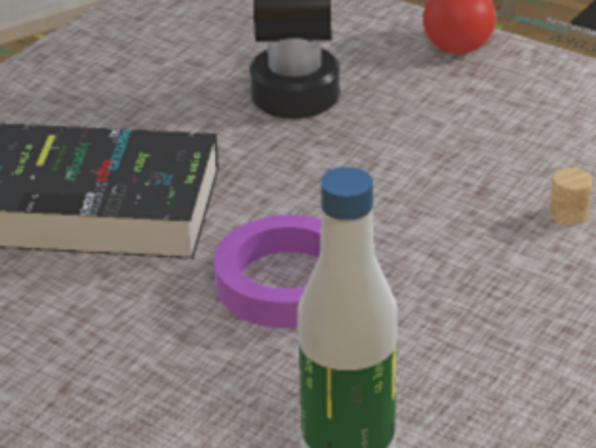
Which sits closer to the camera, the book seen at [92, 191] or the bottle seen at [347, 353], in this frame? the bottle
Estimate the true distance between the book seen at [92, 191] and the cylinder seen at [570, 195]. 0.4 metres
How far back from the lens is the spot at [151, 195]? 1.3 metres
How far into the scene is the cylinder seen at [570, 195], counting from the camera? 1.3 metres
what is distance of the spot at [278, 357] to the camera 1.2 metres
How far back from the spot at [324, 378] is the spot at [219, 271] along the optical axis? 0.2 metres
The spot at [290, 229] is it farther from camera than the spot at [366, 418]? yep
